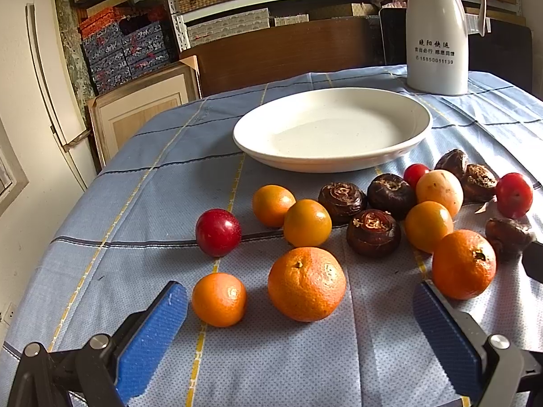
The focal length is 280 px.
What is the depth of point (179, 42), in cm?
104.6
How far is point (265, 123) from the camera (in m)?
0.392
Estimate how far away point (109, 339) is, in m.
0.062
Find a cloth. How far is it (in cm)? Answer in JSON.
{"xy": [346, 400], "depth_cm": 12.0}
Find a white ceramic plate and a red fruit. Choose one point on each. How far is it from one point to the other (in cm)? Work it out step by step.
White ceramic plate: at (329, 129), depth ≈ 36.9 cm
Red fruit: at (217, 226), depth ≈ 21.5 cm
Offset across the image ≈ 16.3 cm
Depth offset = 36.9 − 21.5 = 15.4 cm
Straight-line distance = √(offset across the image² + depth offset²) = √(16.3² + 15.4²) = 22.4 cm
